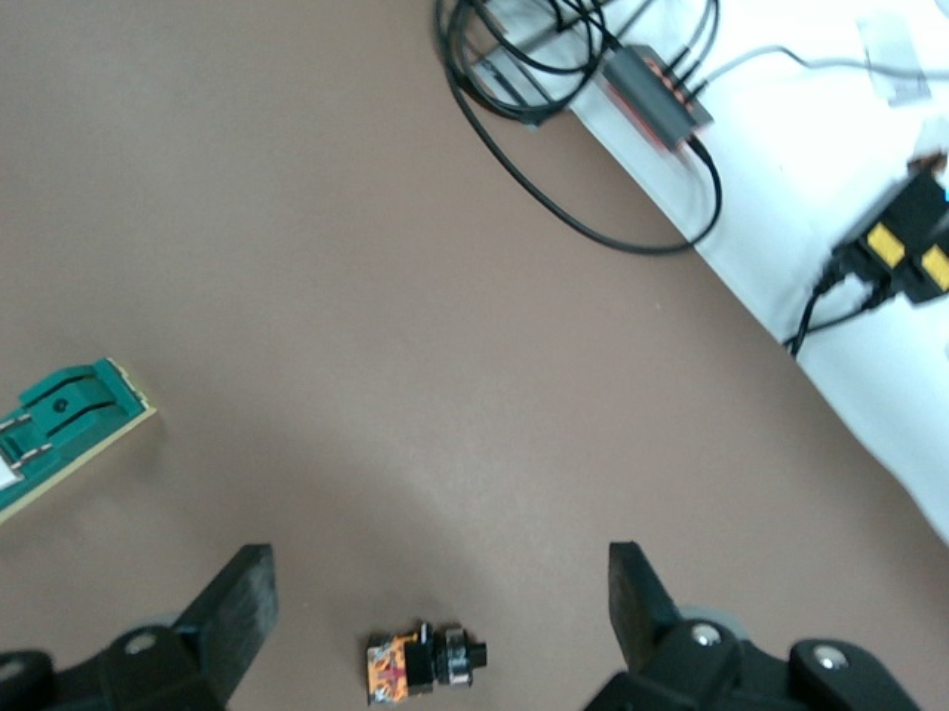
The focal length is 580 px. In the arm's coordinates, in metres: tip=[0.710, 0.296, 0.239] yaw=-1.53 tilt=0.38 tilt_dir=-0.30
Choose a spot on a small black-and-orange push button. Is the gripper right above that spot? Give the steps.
Small black-and-orange push button: at (426, 665)
Going straight down, the gripper lands at: (413, 525)
Gap right in the picture ≈ 0.008 m
Gap up in the picture ≈ -0.084 m
Picture right, in the arm's axes = (cos(yaw), sin(yaw)) = (cos(-1.53), sin(-1.53)) = (0.041, -0.999)
Picture up, in the arm's axes = (-sin(yaw), cos(yaw)) = (0.999, 0.041)
Move = gap right * picture right + gap up * picture up = 0.008 * (0.041, -0.999) + (-0.084) * (0.999, 0.041) = (-0.084, -0.011) m
Goal = tip + move = (0.710, 0.296) + (-0.084, -0.011) = (0.626, 0.285) m
Length of the move = sqrt((-0.084)^2 + (-0.011)^2) = 0.085 m
Lined up (within 0.02 m)? 0.085 >= 0.02, so no
